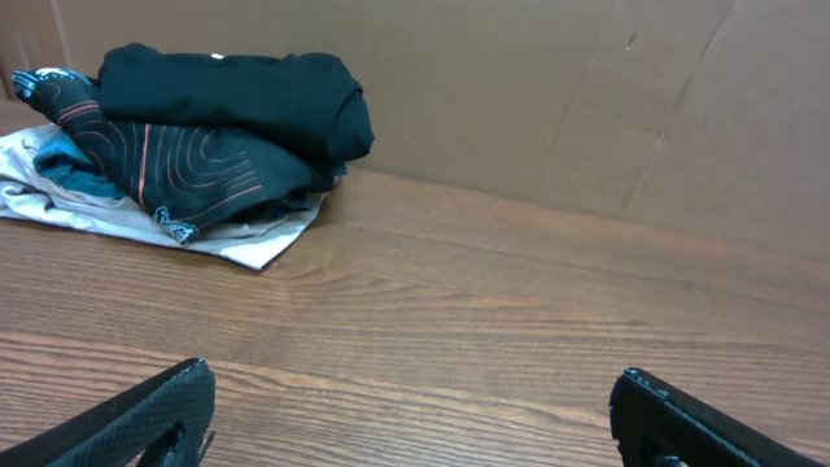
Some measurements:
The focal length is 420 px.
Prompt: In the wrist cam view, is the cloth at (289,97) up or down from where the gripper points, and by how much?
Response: up by 1.6 cm

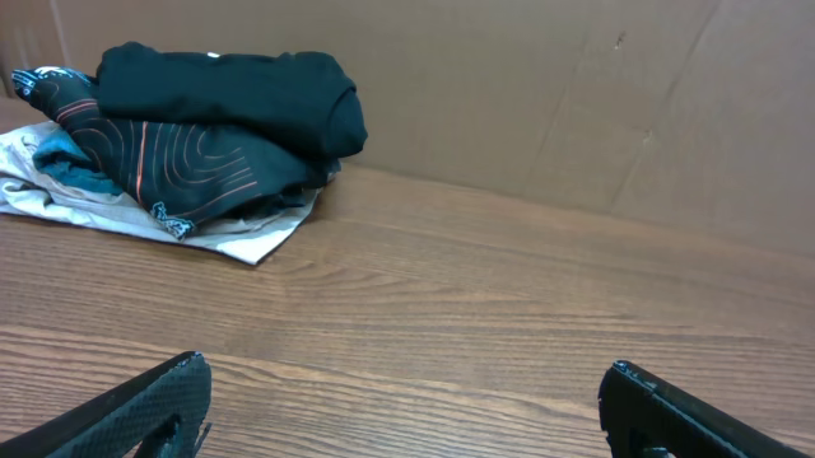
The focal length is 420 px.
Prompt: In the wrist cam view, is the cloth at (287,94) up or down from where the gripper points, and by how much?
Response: up by 1.6 cm

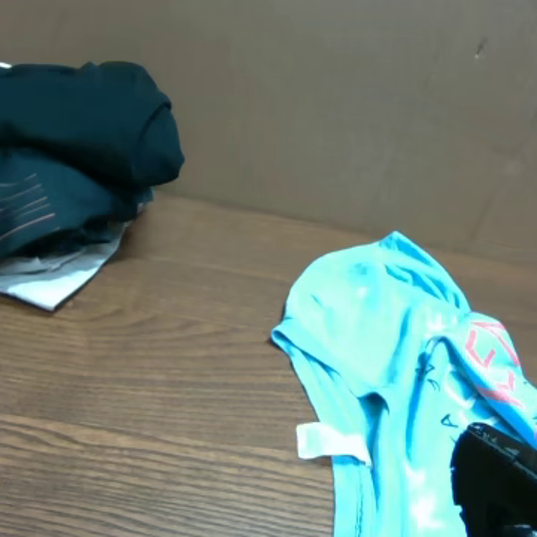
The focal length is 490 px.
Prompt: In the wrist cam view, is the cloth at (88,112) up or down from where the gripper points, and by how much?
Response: up by 1.5 cm

